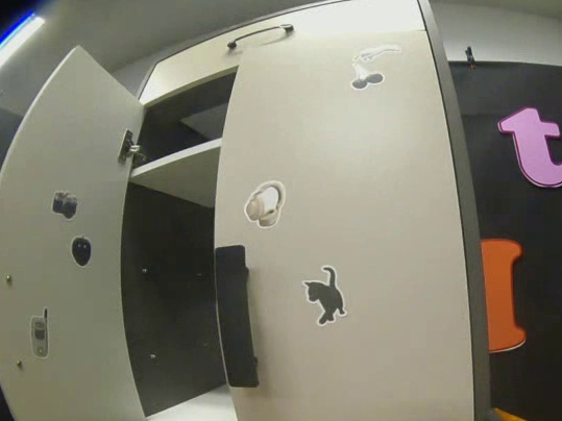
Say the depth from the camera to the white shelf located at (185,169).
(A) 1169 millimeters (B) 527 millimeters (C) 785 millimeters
(B)
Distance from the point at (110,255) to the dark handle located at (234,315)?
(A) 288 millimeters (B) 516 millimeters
(A)
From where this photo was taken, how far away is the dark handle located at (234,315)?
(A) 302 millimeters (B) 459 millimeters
(A)
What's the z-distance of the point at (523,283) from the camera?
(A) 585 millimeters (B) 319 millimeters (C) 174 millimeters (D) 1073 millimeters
(A)
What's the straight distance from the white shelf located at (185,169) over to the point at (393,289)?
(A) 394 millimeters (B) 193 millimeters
(A)
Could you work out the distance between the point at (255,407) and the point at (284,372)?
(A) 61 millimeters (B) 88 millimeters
(A)
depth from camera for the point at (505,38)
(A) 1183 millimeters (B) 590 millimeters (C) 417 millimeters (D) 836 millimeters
(D)
